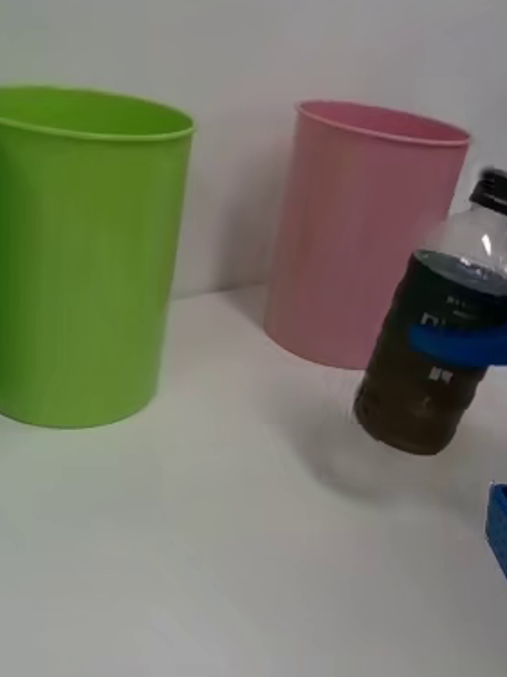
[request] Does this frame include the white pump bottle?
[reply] no
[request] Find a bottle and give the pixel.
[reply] 419,401
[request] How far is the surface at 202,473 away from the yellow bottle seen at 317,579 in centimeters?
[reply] I can't tell, because I don't see any yellow bottle.
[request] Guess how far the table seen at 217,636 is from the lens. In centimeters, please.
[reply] 36.3 cm or so.
